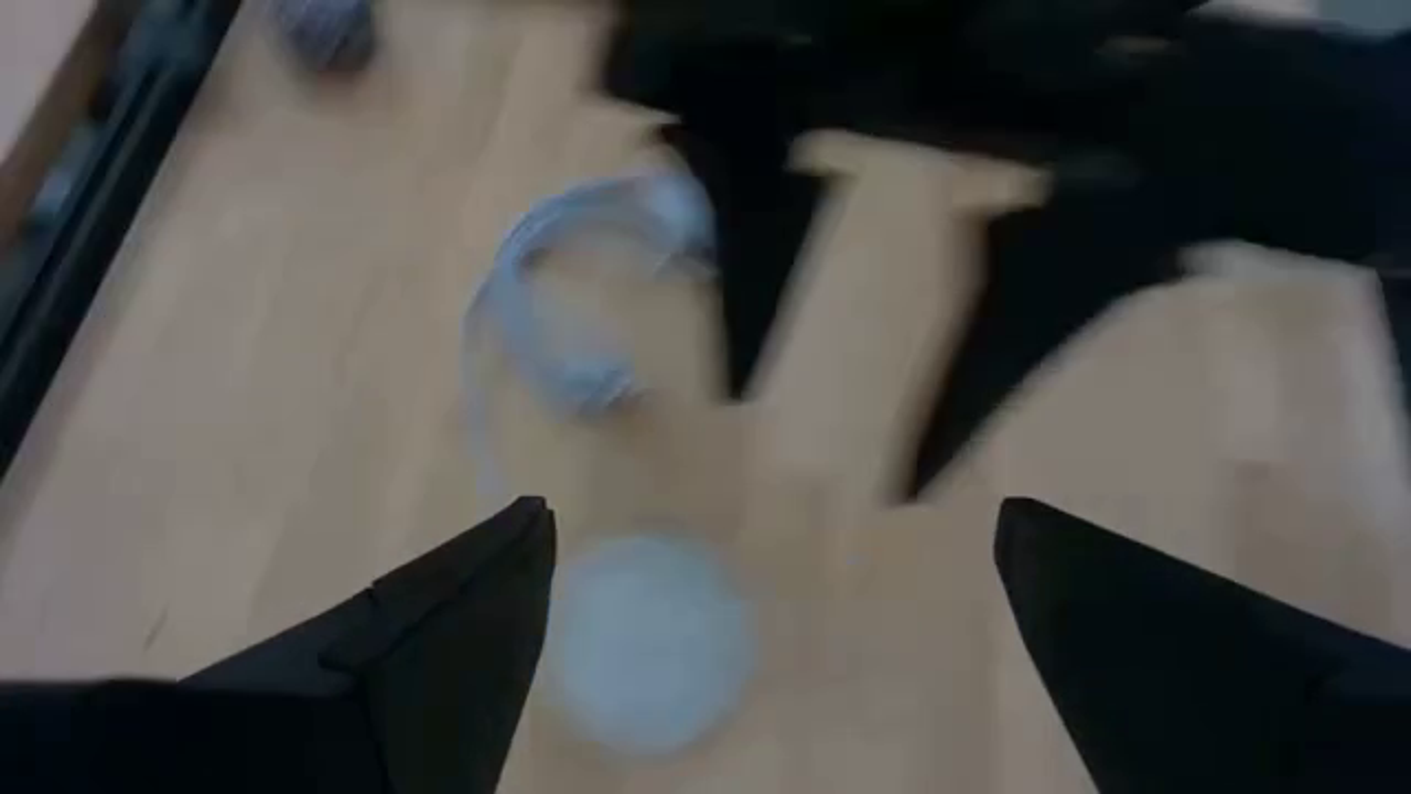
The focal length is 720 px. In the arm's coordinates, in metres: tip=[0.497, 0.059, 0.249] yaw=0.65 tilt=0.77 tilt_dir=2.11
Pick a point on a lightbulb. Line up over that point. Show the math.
Lightbulb: pixel (647, 640)
Going straight down, the gripper lands at: (679, 657)
Offset right in the picture ≈ -0.015 m
Offset up in the picture ≈ 0.006 m
Picture right, in the arm's axes = (cos(yaw), sin(yaw)) = (cos(0.65), sin(0.65)) = (0.796, 0.605)
Picture up, in the arm's axes = (-sin(yaw), cos(yaw)) = (-0.605, 0.796)
Move = offset right × picture right + offset up × picture up = -0.015 × (0.796, 0.605) + 0.006 × (-0.605, 0.796) = (-0.016, -0.004) m
Target = tip + move = (0.497, 0.059) + (-0.016, -0.004) = (0.481, 0.055) m
Length of the move = √((-0.016)² + (-0.004)²) = 0.016 m
Already lined up (within 0.02 m)? 0.016 < 0.02, so yes
